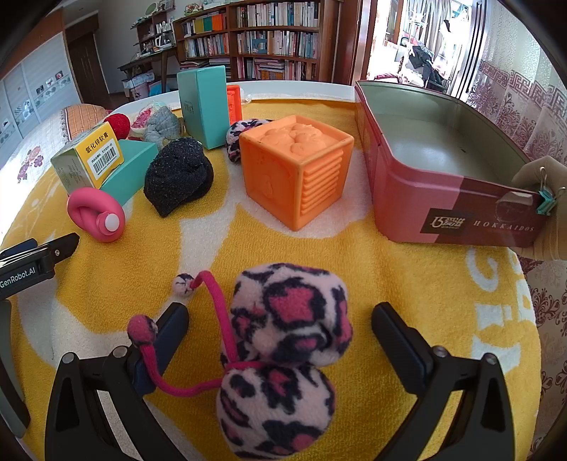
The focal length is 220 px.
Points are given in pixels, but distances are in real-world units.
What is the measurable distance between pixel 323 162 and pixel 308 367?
0.11 m

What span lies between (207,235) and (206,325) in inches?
2.55

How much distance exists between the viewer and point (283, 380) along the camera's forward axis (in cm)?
6.5

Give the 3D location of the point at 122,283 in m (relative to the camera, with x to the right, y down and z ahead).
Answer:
(-0.114, 0.030, 0.129)

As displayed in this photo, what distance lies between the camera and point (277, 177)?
0.13m

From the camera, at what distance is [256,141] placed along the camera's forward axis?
127mm

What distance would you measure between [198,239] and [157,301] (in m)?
0.05

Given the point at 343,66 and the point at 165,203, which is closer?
the point at 165,203

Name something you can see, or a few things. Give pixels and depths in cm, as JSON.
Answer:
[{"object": "leopard-print plush toy", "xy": [284, 355], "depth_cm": 6.7}, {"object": "orange cube", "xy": [298, 170], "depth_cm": 11.4}, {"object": "pink tin", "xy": [443, 177], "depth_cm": 9.4}, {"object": "yellow towel", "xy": [390, 270], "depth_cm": 13.3}]

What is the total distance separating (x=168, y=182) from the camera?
0.470 feet

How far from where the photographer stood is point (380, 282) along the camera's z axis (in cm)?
12.9

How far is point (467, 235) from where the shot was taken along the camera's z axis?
0.12 metres

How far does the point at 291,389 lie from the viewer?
6.2 cm

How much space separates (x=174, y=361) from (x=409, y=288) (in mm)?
153

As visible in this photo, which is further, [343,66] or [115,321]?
[343,66]

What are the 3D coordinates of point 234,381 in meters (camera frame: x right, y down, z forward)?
(-0.016, 0.049, 0.066)

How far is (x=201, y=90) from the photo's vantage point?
16.1 centimetres
